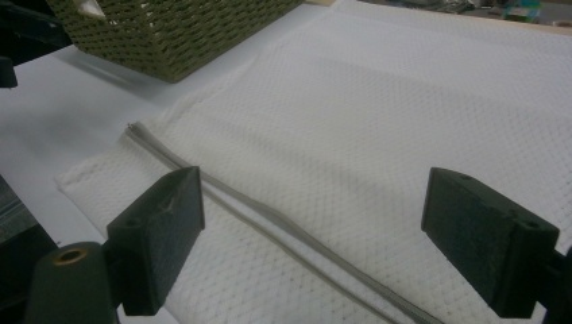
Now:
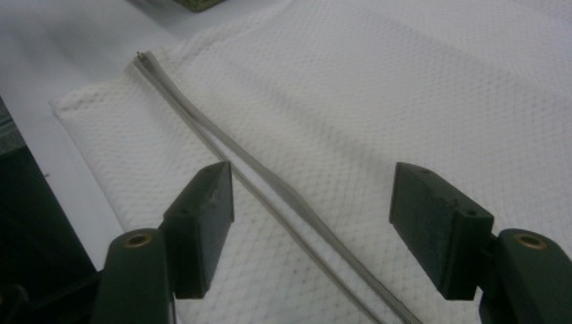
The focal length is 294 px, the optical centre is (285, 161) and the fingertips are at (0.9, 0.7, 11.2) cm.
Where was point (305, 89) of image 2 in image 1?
[278, 129]
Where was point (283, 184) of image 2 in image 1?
[272, 210]
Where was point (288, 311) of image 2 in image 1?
[290, 312]
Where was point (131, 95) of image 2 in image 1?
[126, 160]
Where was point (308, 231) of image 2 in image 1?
[298, 245]
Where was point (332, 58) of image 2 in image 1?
[296, 100]
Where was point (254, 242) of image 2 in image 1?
[252, 261]
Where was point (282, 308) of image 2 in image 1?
[286, 312]
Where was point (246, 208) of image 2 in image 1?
[241, 235]
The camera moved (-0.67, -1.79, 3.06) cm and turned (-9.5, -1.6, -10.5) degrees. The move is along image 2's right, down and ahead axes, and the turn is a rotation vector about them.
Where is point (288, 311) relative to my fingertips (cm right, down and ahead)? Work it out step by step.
Same point in image 1: (290, 312)
Lens distortion: small
Without the rotation = (290, 312) rotated by (9.5, 1.6, 10.5) degrees = (276, 254)
Disparity in y = 254 − 311 = -57 px
Pixels from centre = 254 − 161 = 93 px
Depth = (focal length × move down − pixels from centre × move ahead) ÷ disparity = (294 × (-1.79) − 93 × 3.06) ÷ (-57) = (-526.26 − 284.58) ÷ (-57) = -810.84 ÷ (-57) = 14.2 cm
Right of the camera = (x − centre x) × depth ÷ focal length = (288 − 285) × 14.2 ÷ 294 = 0.1 cm
Down from the camera = (y − centre y) × depth ÷ focal length = (311 − 161) × 14.2 ÷ 294 = 7.2 cm
Offset = (right, down, depth) − fingertips = (0.1, 7.2, 14.2) − (0.9, 0.7, 11.2) = (-0.8, 6.5, 3.0) cm
Between the fingers? no
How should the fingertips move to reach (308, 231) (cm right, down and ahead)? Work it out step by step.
Same point in image 1: (298, 245)
Lens distortion: small
Without the rotation = (298, 245) rotated by (9.5, 1.6, 10.5) degrees = (295, 196)
Disparity in y = 196 − 231 = -35 px
Pixels from centre = 196 − 161 = 35 px
Depth = (focal length × move down − pixels from centre × move ahead) ÷ disparity = (294 × (-1.79) − 35 × 3.06) ÷ (-35) = (-526.26 − 107.1) ÷ (-35) = -633.36 ÷ (-35) = 18.1 cm
Right of the camera = (x − centre x) × depth ÷ focal length = (308 − 285) × 18.1 ÷ 294 = 1.4 cm
Down from the camera = (y − centre y) × depth ÷ focal length = (231 − 161) × 18.1 ÷ 294 = 4.3 cm
Offset = (right, down, depth) − fingertips = (1.4, 4.3, 18.1) − (0.9, 0.7, 11.2) = (0.5, 3.6, 6.9) cm
Between the fingers? no
